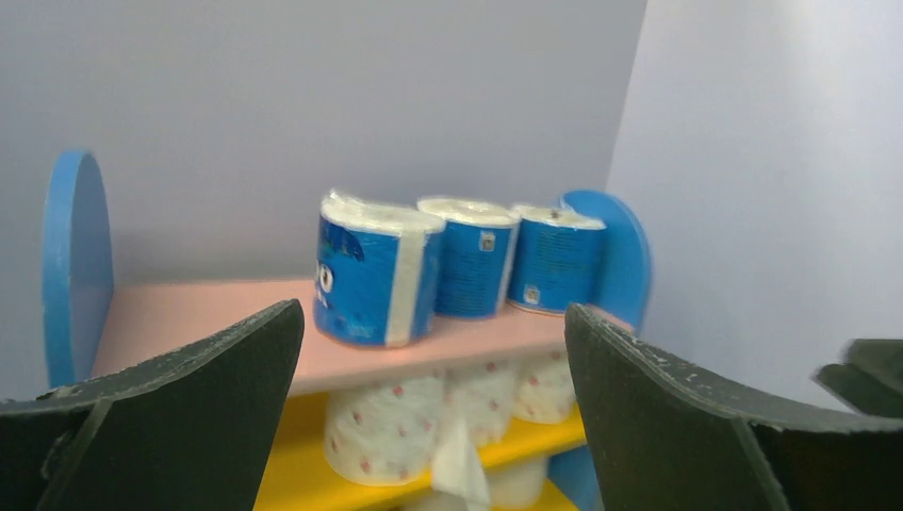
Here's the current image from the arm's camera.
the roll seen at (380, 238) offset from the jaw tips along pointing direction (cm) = 15.5
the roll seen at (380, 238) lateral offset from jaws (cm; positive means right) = -4.9
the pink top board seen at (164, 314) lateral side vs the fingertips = left
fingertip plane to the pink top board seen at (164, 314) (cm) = 12.3
